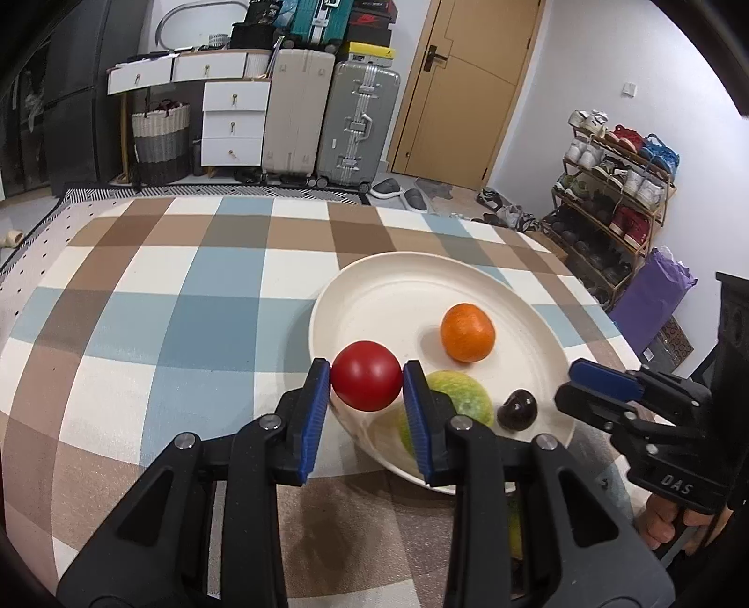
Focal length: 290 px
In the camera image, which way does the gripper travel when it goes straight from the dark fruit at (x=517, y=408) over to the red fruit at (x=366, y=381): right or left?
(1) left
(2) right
1
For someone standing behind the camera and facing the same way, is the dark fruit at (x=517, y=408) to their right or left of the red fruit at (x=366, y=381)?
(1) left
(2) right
2
